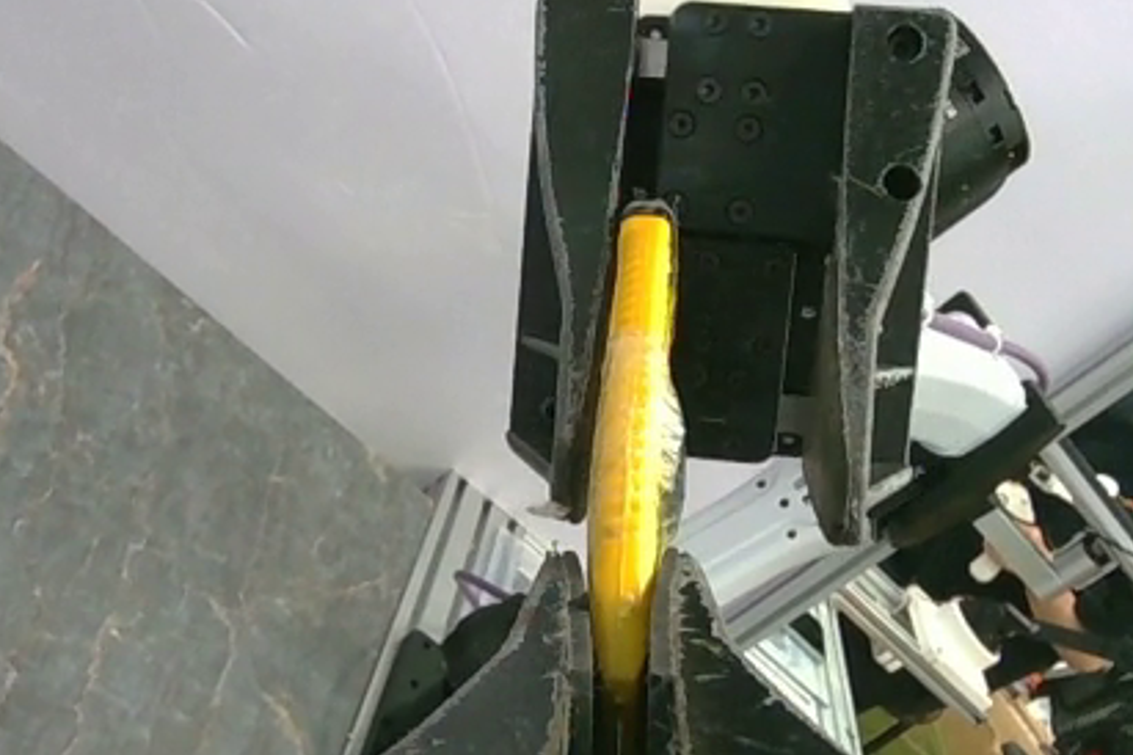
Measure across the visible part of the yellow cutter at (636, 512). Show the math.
True size ≈ 1.2 cm
Endpoints: (589, 508), (674, 516)
Size in pixels = sqrt((674 - 589)^2 + (516 - 508)^2) = 85 px
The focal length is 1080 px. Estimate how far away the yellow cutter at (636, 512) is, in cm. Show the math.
Distance = focal length * true size / size in pixels = 1080 * 1.2 / 85 = 15.2 cm
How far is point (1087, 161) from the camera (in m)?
0.811
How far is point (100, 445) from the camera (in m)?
0.666
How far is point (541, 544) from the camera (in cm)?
99.1
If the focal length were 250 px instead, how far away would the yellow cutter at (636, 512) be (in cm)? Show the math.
Distance = focal length * true size / size in pixels = 250 * 1.2 / 85 = 3.5 cm
